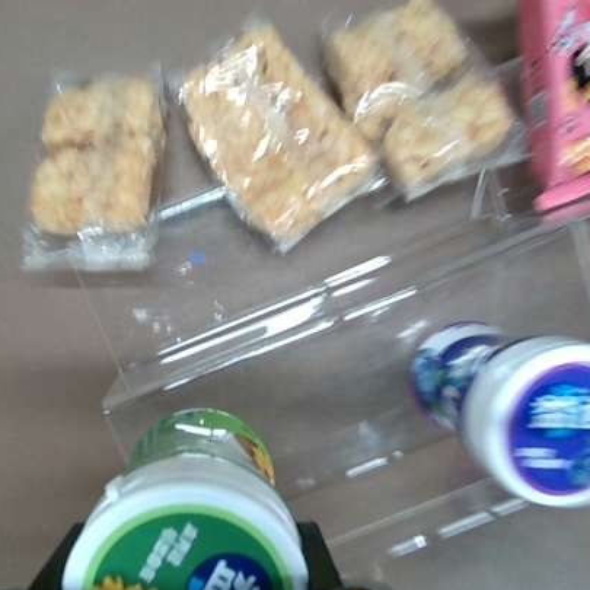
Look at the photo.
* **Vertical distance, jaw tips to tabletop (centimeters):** 19.3
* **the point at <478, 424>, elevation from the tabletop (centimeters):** 16.0
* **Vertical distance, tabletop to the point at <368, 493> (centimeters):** 0.0
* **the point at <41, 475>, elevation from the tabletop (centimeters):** 0.0
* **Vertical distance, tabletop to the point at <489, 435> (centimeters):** 16.6
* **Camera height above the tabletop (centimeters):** 34.0
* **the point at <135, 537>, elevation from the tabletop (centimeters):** 22.9
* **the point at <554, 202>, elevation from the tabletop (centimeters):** 5.0
